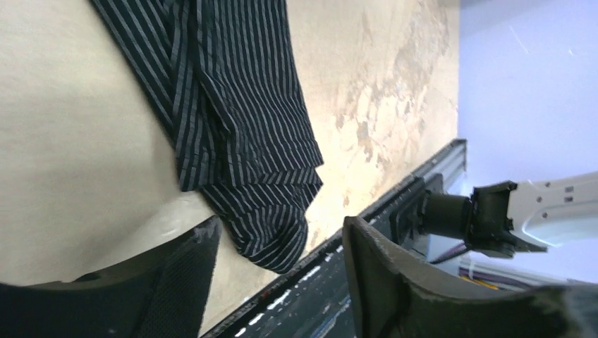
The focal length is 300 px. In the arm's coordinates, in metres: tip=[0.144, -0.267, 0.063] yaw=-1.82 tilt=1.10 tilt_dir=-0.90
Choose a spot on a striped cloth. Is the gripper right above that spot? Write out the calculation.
Striped cloth: pixel (206, 49)
Where the gripper would land: (220, 210)
Offset right in the image ≈ -0.016 m
Offset up in the image ≈ 0.089 m
Image right, in the arm's axes = (cos(yaw), sin(yaw)) = (cos(-1.82), sin(-1.82)) = (-0.247, -0.969)
Image up, in the arm's axes = (-sin(yaw), cos(yaw)) = (0.969, -0.247)
Move = offset right × image right + offset up × image up = -0.016 × (-0.247, -0.969) + 0.089 × (0.969, -0.247) = (0.090, -0.006) m
New position = tip + move = (0.144, -0.267) + (0.090, -0.006) = (0.234, -0.273) m
Distance to move = √(0.090² + (-0.006)²) = 0.090 m
Lined up (within 0.02 m)? 0.090 ≥ 0.02, so no
